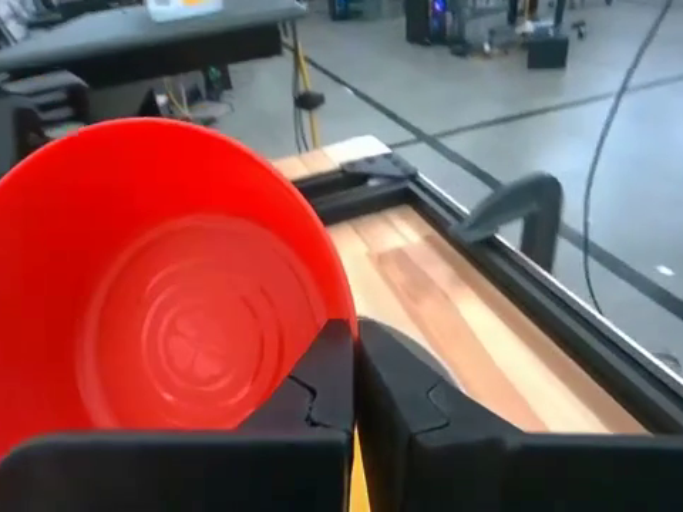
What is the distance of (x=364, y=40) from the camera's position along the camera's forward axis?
512.4 cm

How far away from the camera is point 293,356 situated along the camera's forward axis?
0.450 feet

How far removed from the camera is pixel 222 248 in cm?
14.2

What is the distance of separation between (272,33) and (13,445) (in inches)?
26.86

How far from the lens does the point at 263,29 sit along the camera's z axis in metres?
0.676

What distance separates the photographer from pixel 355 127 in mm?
3073

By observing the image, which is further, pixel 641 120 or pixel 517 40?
pixel 517 40

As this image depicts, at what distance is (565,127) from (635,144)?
1.272 ft

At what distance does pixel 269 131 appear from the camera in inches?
123.03

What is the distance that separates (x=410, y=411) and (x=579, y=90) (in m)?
3.702

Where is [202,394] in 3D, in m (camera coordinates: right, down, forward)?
(-0.043, 0.043, 0.141)

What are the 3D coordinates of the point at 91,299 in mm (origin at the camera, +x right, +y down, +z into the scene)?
(-81, 14, 145)

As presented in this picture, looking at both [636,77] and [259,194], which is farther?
[636,77]

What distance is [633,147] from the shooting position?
2.442 meters

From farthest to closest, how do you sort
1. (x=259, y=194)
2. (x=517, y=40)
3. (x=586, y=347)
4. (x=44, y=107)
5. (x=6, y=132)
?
(x=517, y=40) → (x=586, y=347) → (x=44, y=107) → (x=6, y=132) → (x=259, y=194)

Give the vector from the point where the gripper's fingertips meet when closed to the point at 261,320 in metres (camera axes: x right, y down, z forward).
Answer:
(-0.029, 0.001, 0.031)

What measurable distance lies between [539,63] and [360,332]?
13.969ft

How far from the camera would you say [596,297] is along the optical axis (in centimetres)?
157.2

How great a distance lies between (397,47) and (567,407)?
4995mm

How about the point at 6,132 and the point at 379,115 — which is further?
the point at 379,115

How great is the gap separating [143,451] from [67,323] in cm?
13.2

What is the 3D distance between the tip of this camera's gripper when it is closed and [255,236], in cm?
5.0

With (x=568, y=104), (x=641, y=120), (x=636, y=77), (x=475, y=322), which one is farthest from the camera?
(x=636, y=77)

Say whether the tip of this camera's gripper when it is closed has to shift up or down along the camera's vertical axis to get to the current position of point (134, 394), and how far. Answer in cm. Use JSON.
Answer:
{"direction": "down", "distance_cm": 2.5}

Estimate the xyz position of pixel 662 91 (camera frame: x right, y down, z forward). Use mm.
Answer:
(2013, -1035, 3010)

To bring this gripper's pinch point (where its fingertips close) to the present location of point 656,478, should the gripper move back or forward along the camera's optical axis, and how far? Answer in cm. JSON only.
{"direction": "back", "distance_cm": 7.4}

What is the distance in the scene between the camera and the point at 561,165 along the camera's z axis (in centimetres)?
235.3
